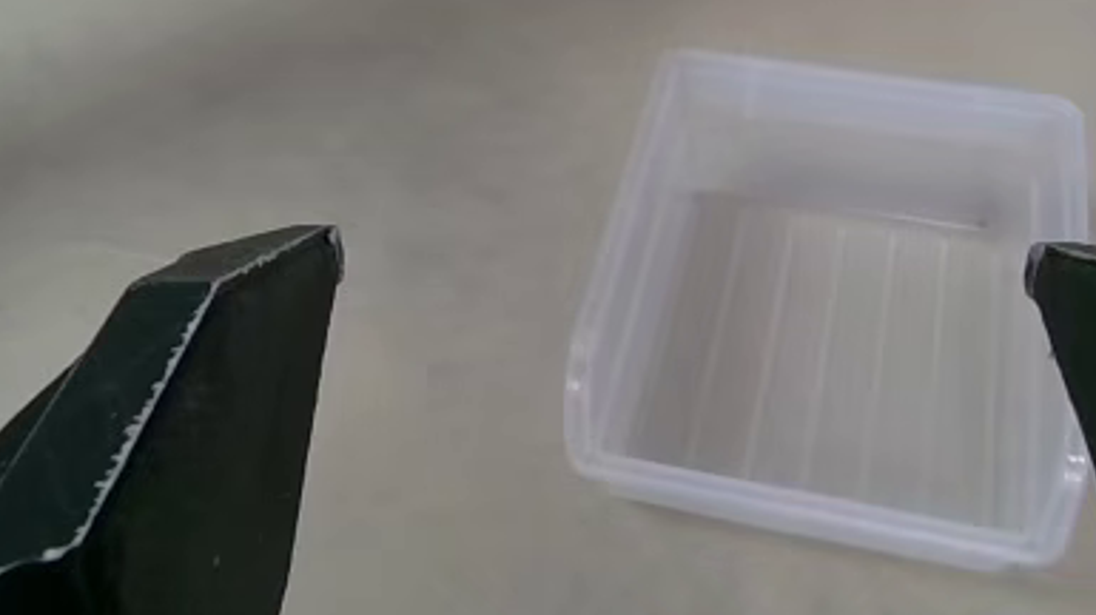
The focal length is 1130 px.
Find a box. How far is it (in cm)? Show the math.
Position in the image: (841, 320)
Edges: (809, 537), (878, 75)
Span in pixels = √((878 - 809)² + (537 - 75)²) = 467 px
Physical span ≈ 10.9 cm
Depth = focal length × physical span / span in pixels = 1130 × 10.9 / 467 = 26.4 cm
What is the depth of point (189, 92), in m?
0.344
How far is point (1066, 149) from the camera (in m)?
0.270
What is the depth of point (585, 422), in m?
0.261
